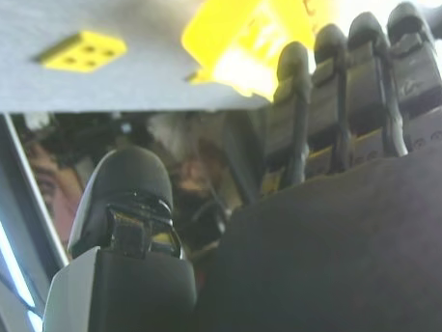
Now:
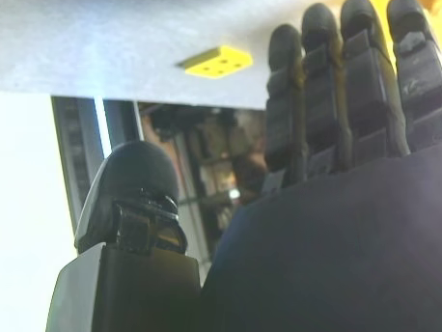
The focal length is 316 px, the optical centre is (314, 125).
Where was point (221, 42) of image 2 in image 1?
[79, 26]
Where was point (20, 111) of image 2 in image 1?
out of view
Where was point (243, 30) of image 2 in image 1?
[101, 8]
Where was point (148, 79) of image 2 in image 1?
[1, 82]
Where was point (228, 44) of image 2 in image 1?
[89, 28]
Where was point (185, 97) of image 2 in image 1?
[60, 103]
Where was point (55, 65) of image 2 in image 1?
out of view
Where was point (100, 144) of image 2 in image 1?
out of view
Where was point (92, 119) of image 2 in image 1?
out of view
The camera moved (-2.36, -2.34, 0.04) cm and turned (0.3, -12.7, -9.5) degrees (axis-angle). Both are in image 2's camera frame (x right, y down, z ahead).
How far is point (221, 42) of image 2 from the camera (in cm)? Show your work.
Match in image 1: (79, 26)
Lens distortion: small
Corrected for the turn = (79, 26) rotated by (-0.3, 12.7, 9.5) degrees = (190, 12)
Shift in x = 190 - 221 = -31 px
Pixels from centre = 190 - 314 = -124 px
Depth = (focal length × move right - pixels from centre × move ahead) / shift = (316 × (-2.36) - (-124) × 0.04) / (-31) = (-745.76 - (-4.96)) / (-31) = -740.8 / (-31) = 23.9 cm
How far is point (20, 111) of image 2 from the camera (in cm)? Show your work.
Match in image 1: out of view, so can't triangulate
Depth ≈ 36.6 cm
